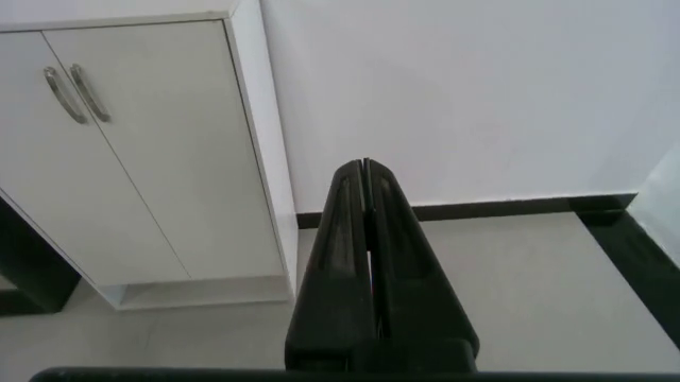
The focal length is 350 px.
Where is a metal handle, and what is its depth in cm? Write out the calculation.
Position in the image: (92, 102)
Edges: (72, 66), (105, 121)
Size in pixels = sqrt((105 - 72)**2 + (121 - 66)**2) = 64 px
Real size ~ 11.4 cm
Depth = focal length * real size / size in pixels = 350 * 11.4 / 64 = 62.3 cm
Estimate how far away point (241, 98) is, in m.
0.68
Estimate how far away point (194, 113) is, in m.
0.68
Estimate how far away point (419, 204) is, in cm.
135.6
